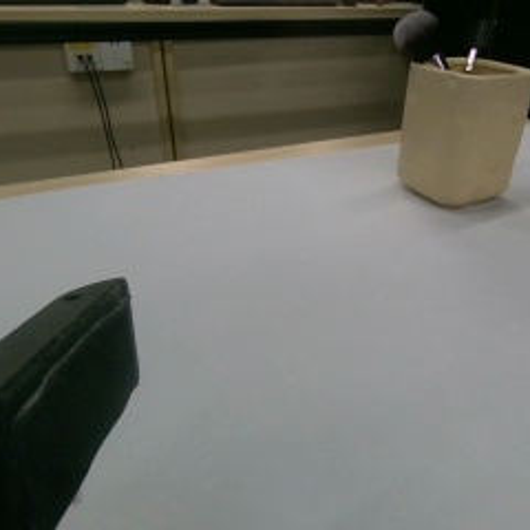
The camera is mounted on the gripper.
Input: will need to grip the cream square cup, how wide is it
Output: Best guess: 9.6 centimetres.
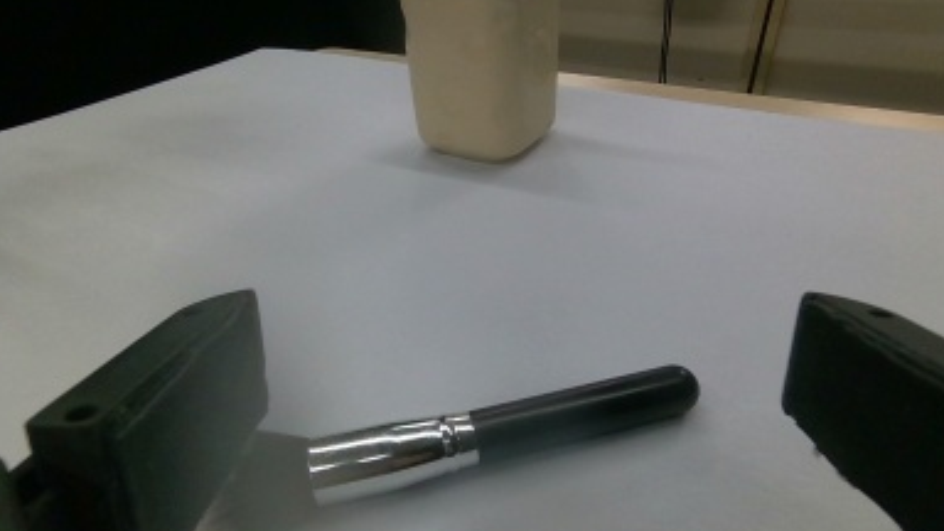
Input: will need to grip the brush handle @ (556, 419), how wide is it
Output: Best guess: 1.6 centimetres.
